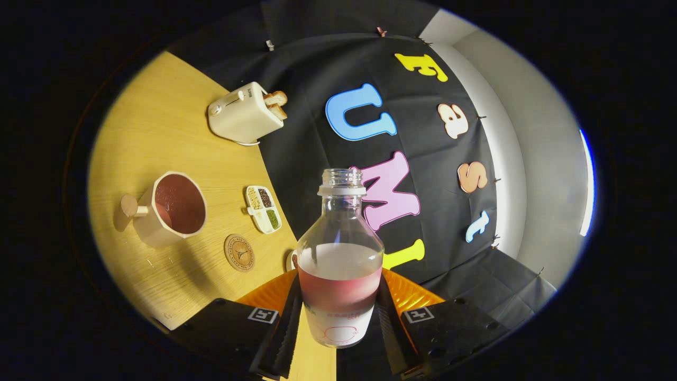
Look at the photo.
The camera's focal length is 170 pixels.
Who is nearer to the camera, the point at (268,83) or the point at (265,239)? the point at (265,239)
What is the depth separation between the point at (316,243) and the point at (243,292), the farther of the two? I need it in centimeters. about 12.0 cm
What's the straight distance from the point at (354,116) over to the point at (265,239)? I need it in centimeters. about 68.1 cm
I'm wondering how far the point at (316,243) is from the point at (243,292). I need it in centimeters. about 25.6 cm
distance camera the point at (293,108)
I need it in centimeters. about 68.2 cm
Give me the direct distance from the point at (268,83) to the point at (442,244). I need it in centimeters. about 140.0 cm
